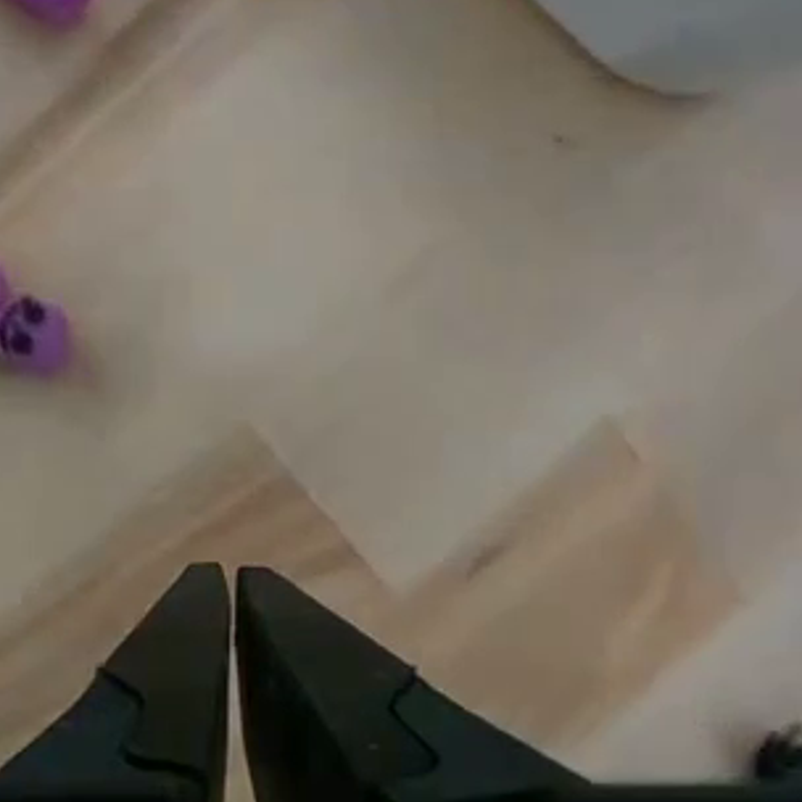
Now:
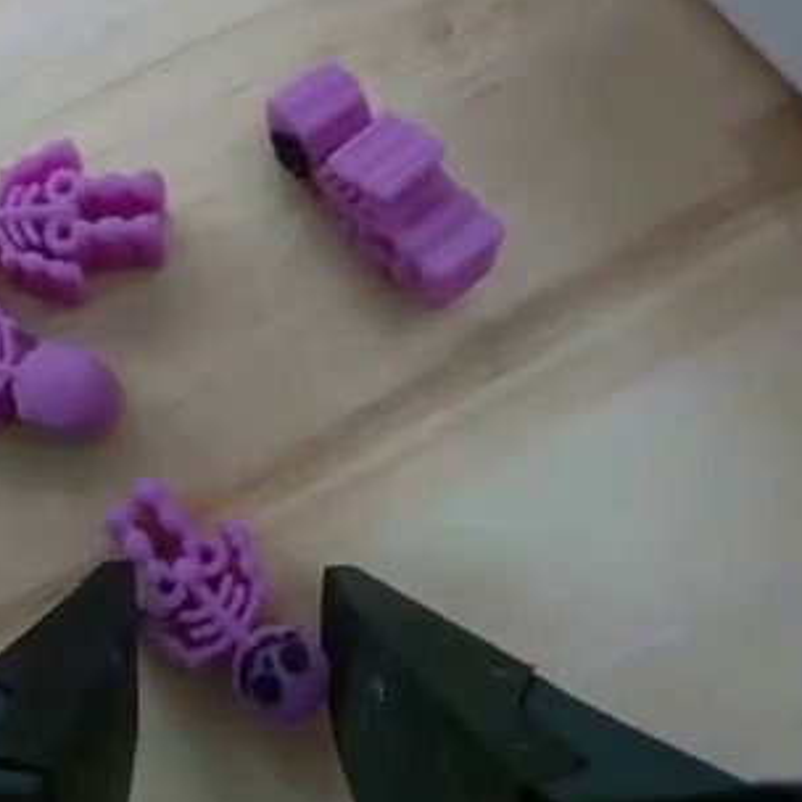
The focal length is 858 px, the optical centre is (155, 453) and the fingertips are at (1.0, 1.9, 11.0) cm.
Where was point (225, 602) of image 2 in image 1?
out of view
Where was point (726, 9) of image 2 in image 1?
out of view
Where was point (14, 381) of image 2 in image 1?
out of view
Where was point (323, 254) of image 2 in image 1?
out of view
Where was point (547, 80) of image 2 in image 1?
out of view
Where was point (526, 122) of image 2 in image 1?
out of view
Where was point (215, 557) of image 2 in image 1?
out of view
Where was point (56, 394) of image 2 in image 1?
out of view
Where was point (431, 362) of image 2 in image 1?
[80, 73]
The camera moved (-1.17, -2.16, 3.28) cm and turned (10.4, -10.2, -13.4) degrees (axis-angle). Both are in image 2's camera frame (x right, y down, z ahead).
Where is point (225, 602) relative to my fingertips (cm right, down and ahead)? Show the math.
Same point in image 1: out of view, so can't triangulate
Depth by eye ≈ 10.5 cm
Right of the camera = (x - centre x) × depth / focal length = (225 - 155) × 10.5 / 858 = 0.9 cm
Down from the camera = (y - centre y) × depth / focal length = (602 - 453) × 10.5 / 858 = 1.8 cm
From the fingertips = (right, down, depth) - fingertips = (0.9, 1.8, 10.5) - (1.0, 1.9, 11.0) = (-0.1, -0.1, -0.5) cm
Between the fingers? yes
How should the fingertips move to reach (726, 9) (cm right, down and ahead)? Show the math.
Same point in image 1: out of view, so can't triangulate
Depth by eye ≈ 10.7 cm
Right of the camera = (x - centre x) × depth / focal length = (726 - 155) × 10.7 / 858 = 7.1 cm
Down from the camera = (y - centre y) × depth / focal length = (9 - 453) × 10.7 / 858 = -5.5 cm
From the fingertips = (right, down, depth) - fingertips = (7.1, -5.5, 10.7) - (1.0, 1.9, 11.0) = (6.1, -7.4, -0.3) cm
Between the fingers? no
